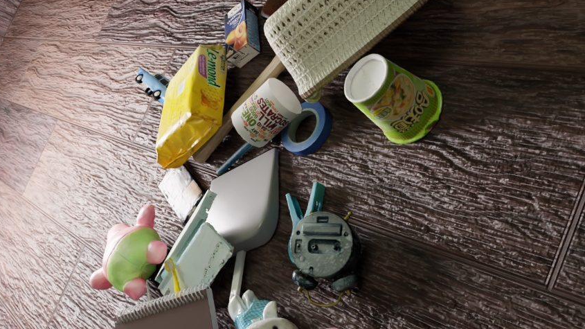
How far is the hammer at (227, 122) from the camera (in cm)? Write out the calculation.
Opposite edges: (281, 61), (195, 161)
Real size across the view ≈ 23.8 cm
Size in pixels = √((281 - 195)² + (161 - 61)²) = 132 px
Focal length ≈ 640 px
Depth = focal length · real size / size in pixels = 640 · 23.8 / 132 = 115.4 cm
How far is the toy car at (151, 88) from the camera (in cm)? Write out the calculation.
Opposite edges: (136, 74), (165, 92)
Real size across the view ≈ 7.4 cm
Size in pixels = √((165 - 136)² + (92 - 74)²) = 34 px
Depth = focal length · real size / size in pixels = 640 · 7.4 / 34 = 139.3 cm
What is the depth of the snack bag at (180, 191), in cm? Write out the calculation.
Opposite edges: (165, 173), (192, 212)
Real size across the view ≈ 9.0 cm
Size in pixels = √((192 - 165)² + (212 - 173)²) = 47 px
Depth = focal length · real size / size in pixels = 640 · 9.0 / 47 = 122.6 cm
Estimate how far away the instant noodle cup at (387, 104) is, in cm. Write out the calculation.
Opposite edges: (358, 60), (429, 131)
Real size across the view ≈ 13.5 cm
Size in pixels = √((429 - 358)² + (131 - 60)²) = 100 px
Depth = focal length · real size / size in pixels = 640 · 13.5 / 100 = 86.4 cm
